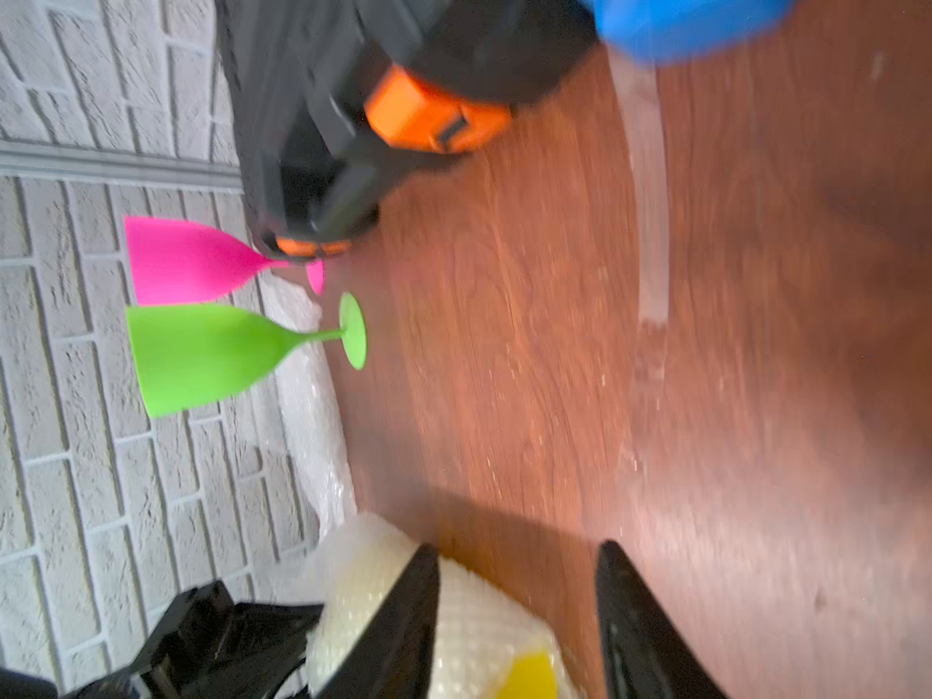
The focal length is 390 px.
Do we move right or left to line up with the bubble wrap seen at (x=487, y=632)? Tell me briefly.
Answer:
From what I can see, left.
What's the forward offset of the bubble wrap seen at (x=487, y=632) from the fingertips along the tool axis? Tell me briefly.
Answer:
Roughly 6.0 cm ahead of the tips.
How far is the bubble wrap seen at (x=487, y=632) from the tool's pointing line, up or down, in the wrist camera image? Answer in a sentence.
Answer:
That's 13.2 cm down, gripper frame.
